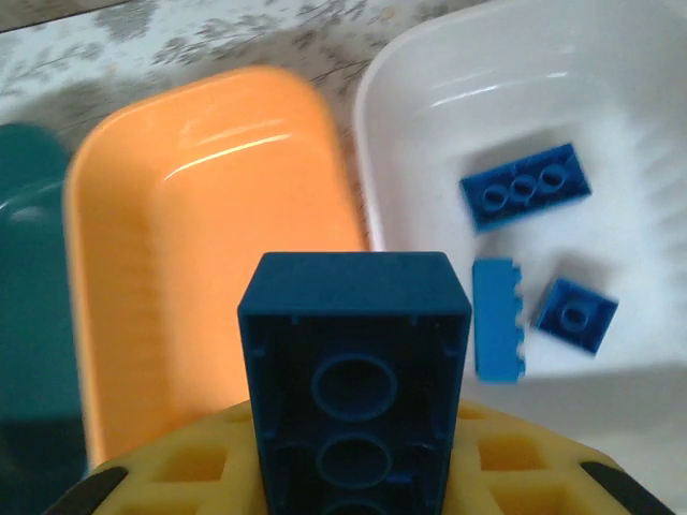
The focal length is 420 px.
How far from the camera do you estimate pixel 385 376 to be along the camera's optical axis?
0.206 ft

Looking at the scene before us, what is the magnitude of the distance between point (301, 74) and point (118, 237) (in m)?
0.17

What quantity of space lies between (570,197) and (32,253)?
383 millimetres

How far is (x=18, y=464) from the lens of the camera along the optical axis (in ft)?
1.00

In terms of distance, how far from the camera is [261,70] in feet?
0.76

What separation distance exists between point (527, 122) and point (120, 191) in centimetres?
26.6

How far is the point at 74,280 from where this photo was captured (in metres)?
0.24

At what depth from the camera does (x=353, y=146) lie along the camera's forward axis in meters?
0.26

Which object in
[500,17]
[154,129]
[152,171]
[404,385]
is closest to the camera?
[404,385]

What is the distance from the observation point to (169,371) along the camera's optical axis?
281mm

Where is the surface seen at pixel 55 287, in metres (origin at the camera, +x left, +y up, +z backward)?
(0.223, -0.023, -0.318)

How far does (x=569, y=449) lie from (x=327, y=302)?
0.147 feet

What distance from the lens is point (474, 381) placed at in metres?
0.25

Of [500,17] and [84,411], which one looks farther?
[84,411]

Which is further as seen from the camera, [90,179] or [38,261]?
[38,261]

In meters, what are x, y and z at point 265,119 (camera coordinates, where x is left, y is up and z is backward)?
(0.052, 0.089, -0.270)

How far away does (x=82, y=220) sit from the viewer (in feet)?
0.81
